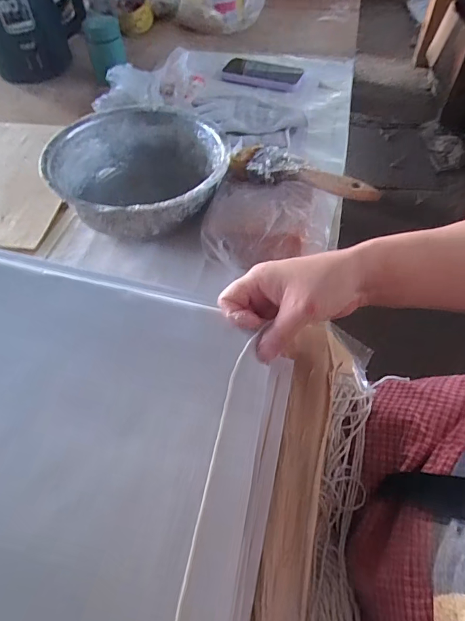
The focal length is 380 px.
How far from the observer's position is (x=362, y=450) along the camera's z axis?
1.276 ft

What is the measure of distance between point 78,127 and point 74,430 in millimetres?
402

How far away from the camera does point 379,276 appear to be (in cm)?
30.9

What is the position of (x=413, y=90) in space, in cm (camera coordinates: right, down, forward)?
(94.7, -115.1, 208.0)

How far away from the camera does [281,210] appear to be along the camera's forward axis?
1.368ft

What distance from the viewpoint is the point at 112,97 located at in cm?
64.8

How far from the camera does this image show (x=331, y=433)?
1.301 ft

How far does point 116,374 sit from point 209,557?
14.8cm

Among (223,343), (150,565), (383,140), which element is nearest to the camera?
(150,565)

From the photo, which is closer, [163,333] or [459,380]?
[163,333]

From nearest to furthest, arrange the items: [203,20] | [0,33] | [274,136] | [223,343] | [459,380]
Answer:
[223,343], [459,380], [274,136], [0,33], [203,20]

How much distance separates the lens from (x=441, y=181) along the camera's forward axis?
1622 mm

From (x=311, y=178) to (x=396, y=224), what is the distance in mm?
1264

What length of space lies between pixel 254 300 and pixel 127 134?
35.5 cm

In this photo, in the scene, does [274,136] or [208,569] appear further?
[274,136]

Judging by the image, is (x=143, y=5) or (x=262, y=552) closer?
(x=262, y=552)

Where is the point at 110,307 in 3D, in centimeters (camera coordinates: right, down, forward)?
(-10.6, -0.2, 33.0)

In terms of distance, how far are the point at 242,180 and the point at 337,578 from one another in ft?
1.38

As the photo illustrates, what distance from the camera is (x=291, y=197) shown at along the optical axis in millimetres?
428

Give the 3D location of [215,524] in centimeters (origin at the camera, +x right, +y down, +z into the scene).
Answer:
(-1.2, 14.8, 26.1)

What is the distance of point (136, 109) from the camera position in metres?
0.53

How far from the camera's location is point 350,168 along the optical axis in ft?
5.69

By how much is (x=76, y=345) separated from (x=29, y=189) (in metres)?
0.33
